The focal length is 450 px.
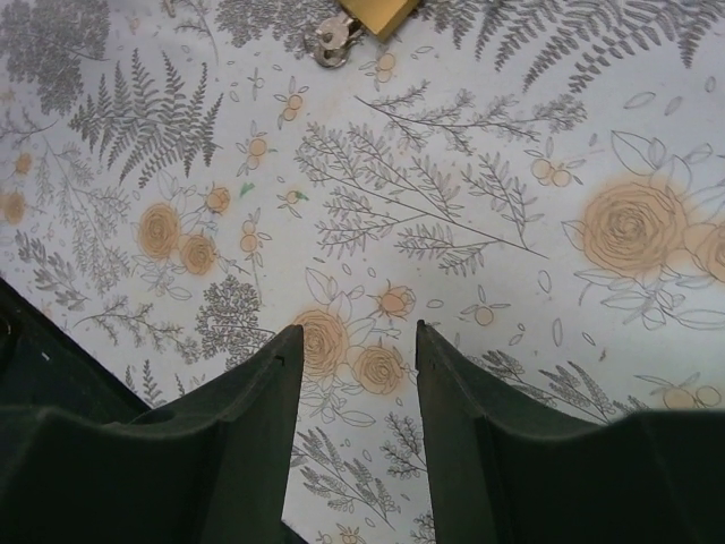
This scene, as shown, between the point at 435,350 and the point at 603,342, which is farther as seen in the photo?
the point at 603,342

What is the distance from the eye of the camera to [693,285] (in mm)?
189

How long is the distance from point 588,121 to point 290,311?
0.19 meters

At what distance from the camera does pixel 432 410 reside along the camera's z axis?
11.4cm

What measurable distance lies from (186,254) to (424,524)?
222mm

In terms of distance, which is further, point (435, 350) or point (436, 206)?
point (436, 206)

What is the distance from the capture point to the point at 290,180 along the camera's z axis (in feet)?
0.89

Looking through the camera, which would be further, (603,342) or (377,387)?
(377,387)

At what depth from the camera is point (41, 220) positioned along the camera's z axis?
0.37m

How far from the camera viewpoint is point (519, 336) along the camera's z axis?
0.710ft

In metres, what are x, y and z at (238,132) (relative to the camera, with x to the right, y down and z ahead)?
(-0.081, -0.094, 0.288)

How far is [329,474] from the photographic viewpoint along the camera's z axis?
256 millimetres

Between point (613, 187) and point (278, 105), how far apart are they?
19.4 cm

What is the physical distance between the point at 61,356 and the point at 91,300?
0.197ft

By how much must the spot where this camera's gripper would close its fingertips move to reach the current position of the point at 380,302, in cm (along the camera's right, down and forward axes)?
(1.1, -0.5, 9.6)

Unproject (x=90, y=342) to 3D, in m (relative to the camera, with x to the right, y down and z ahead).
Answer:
(-0.210, 0.051, 0.340)

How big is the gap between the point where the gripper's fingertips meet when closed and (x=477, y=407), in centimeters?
7.2

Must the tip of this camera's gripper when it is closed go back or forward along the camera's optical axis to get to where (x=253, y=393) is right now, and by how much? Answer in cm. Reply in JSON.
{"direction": "back", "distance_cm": 6.1}

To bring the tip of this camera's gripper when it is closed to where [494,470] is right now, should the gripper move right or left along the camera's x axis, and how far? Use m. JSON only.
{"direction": "right", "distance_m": 0.019}

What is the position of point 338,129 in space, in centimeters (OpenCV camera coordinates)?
(-1.4, -8.6, 25.8)

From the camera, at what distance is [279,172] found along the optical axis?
274mm

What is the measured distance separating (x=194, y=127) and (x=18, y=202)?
0.20m

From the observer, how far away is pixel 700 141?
189 millimetres

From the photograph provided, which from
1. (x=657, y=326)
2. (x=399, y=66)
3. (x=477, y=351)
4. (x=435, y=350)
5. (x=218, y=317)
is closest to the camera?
(x=435, y=350)

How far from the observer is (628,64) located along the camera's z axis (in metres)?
0.20

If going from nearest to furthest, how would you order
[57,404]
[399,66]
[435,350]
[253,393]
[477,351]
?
[253,393] → [435,350] → [477,351] → [399,66] → [57,404]

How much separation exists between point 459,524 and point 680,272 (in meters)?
0.17
